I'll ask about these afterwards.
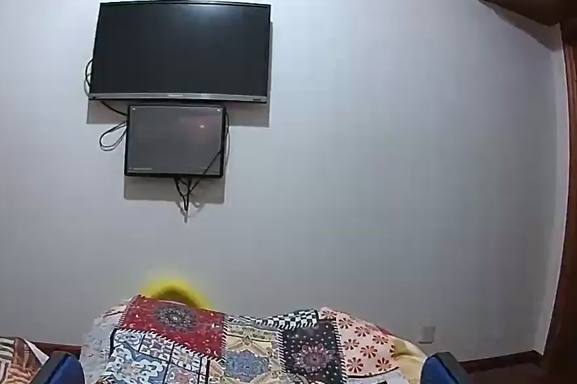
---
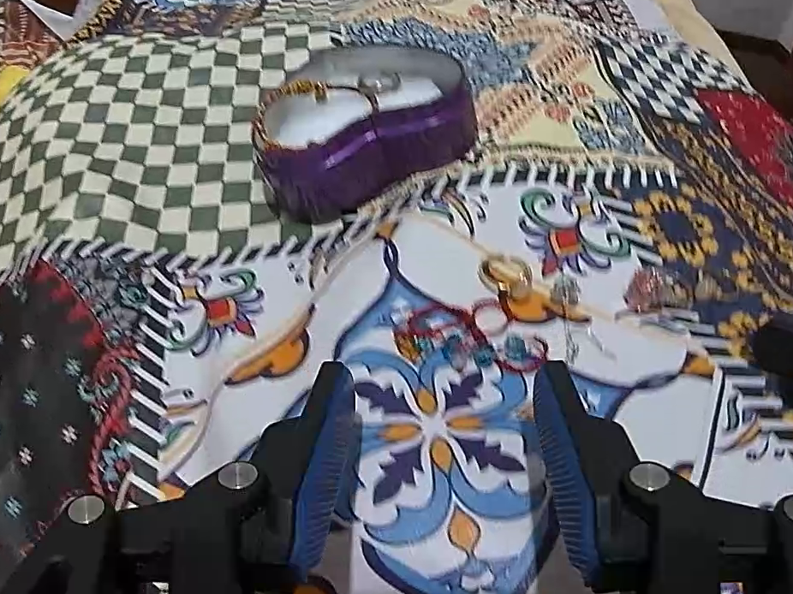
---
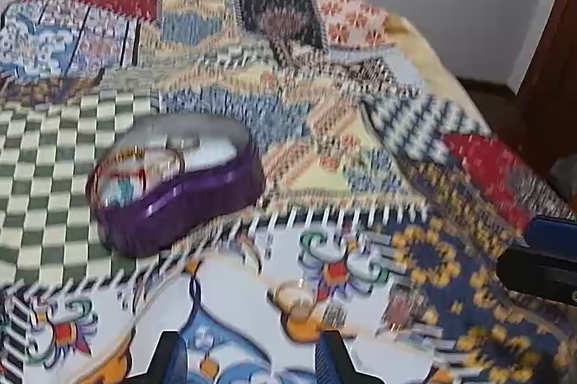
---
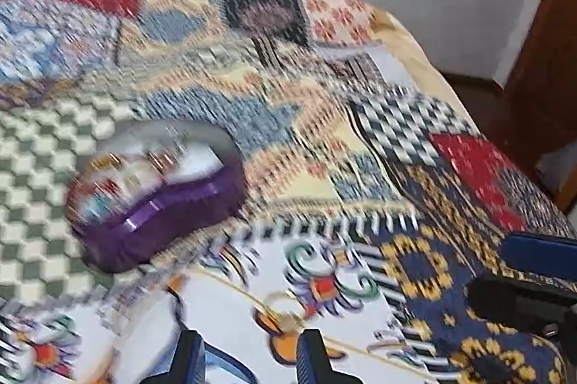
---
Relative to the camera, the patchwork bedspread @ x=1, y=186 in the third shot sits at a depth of 0.24m.
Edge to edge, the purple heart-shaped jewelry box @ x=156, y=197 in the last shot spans 0.10m.
